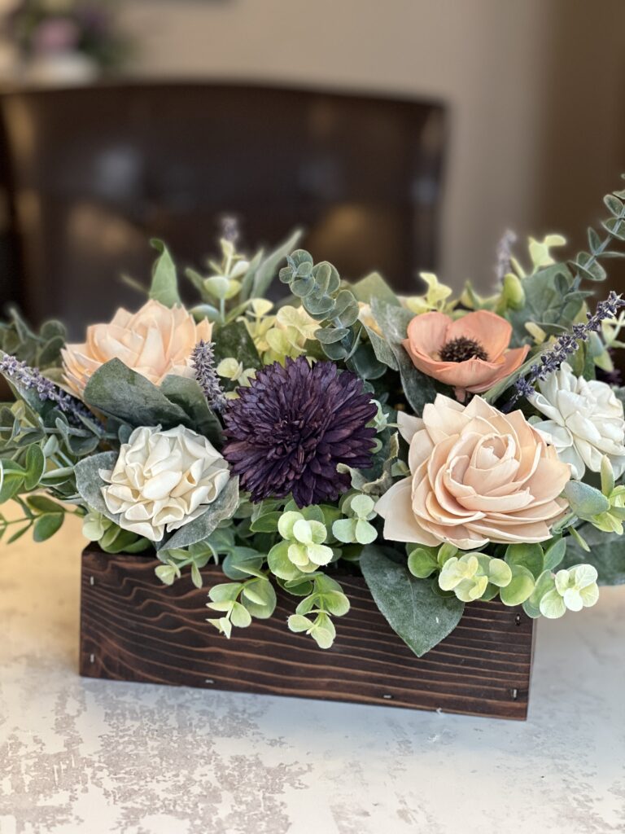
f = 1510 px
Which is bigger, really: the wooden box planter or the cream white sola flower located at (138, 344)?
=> The wooden box planter
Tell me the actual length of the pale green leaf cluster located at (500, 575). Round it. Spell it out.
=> Eleven centimetres
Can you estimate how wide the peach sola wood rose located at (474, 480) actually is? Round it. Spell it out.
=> Eleven centimetres
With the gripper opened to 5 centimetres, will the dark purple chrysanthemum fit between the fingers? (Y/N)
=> N
